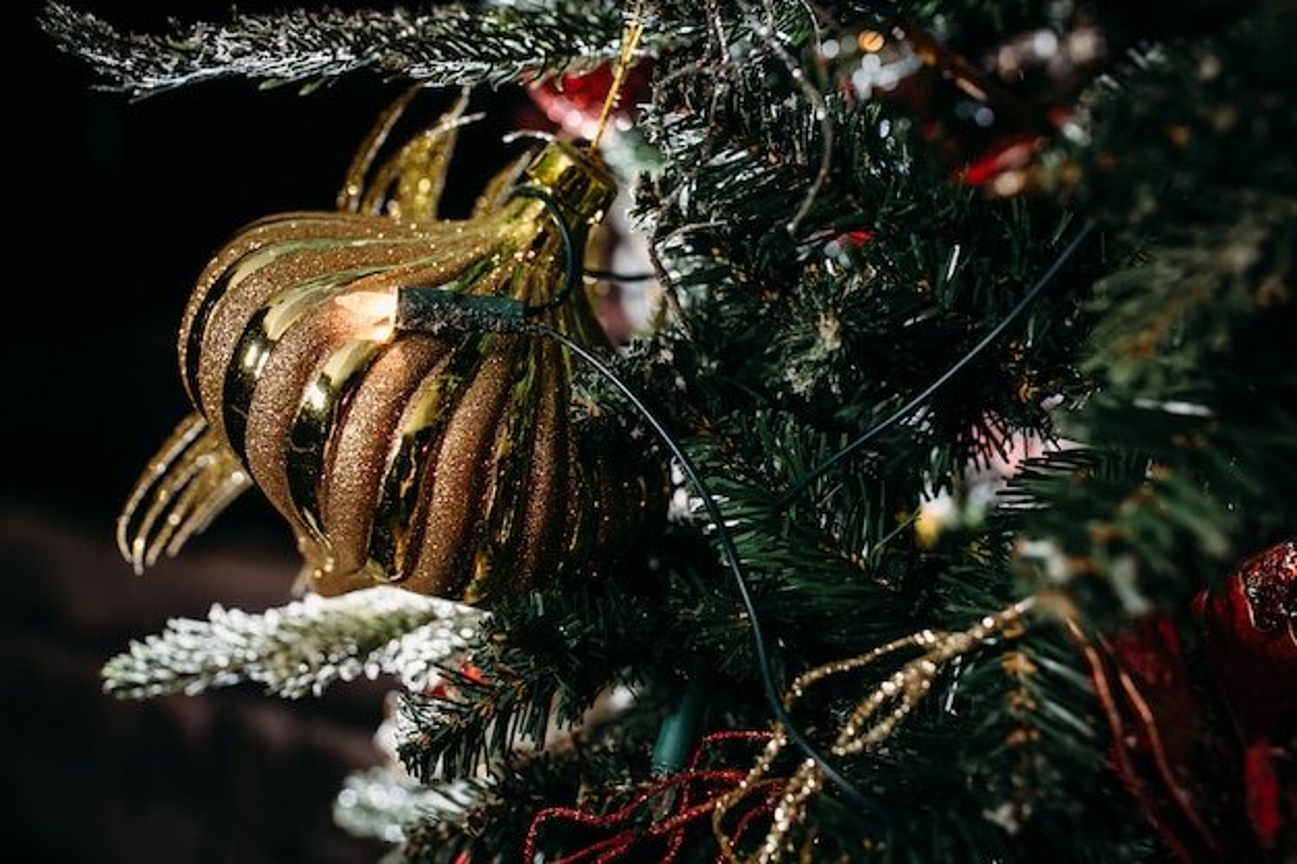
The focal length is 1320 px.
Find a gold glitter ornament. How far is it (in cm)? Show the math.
Position in the image: (400, 394)
Edge pixels: (123, 510), (591, 311)
Size in pixels = sqrt((591 - 123)**2 + (510 - 311)**2) = 509 px
Physical size ~ 7.6 cm
Depth = focal length * physical size / size in pixels = 1320 * 7.6 / 509 = 19.7 cm
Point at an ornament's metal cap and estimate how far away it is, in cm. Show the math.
Position in the image: (572, 181)
Edge pixels: (537, 154), (608, 206)
Size in pixels = sqrt((608 - 537)**2 + (206 - 154)**2) = 88 px
Physical size ~ 1.4 cm
Depth = focal length * physical size / size in pixels = 1320 * 1.4 / 88 = 21.0 cm
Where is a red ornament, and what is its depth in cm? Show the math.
Position in the image: (591, 98)
Edge pixels: (537, 106), (649, 90)
Size in pixels = sqrt((649 - 537)**2 + (106 - 90)**2) = 113 px
Physical size ~ 2.6 cm
Depth = focal length * physical size / size in pixels = 1320 * 2.6 / 113 = 30.4 cm
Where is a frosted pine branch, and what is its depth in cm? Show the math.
Position in the image: (301, 645)
Edge pixels: (102, 674), (479, 620)
Size in pixels = sqrt((479 - 102)**2 + (674 - 620)**2) = 381 px
Physical size ~ 7.1 cm
Depth = focal length * physical size / size in pixels = 1320 * 7.1 / 381 = 24.6 cm
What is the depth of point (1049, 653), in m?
0.164
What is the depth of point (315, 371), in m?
0.190
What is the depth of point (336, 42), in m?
0.208
